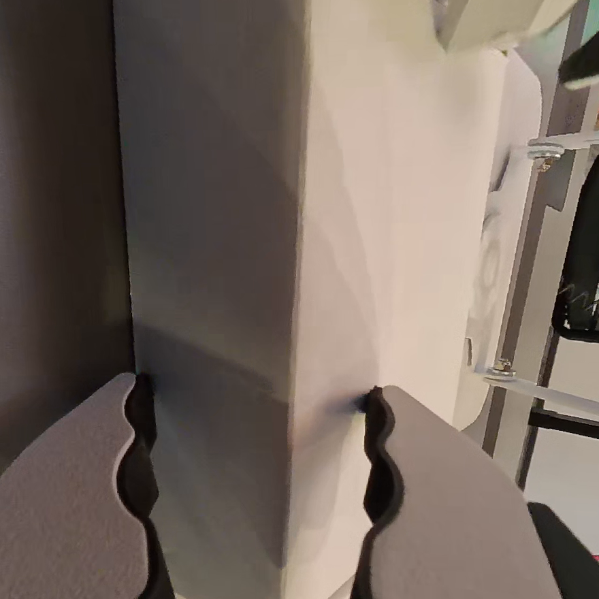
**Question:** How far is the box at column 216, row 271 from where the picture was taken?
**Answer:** around 4.7 in

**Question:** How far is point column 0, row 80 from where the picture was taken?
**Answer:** around 4.4 in

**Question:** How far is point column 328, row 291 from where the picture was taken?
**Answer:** around 4.7 in

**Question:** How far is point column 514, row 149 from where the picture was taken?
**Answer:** around 14.6 in

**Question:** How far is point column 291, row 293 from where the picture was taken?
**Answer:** around 4.3 in

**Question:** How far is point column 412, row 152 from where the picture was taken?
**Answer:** around 5.6 in

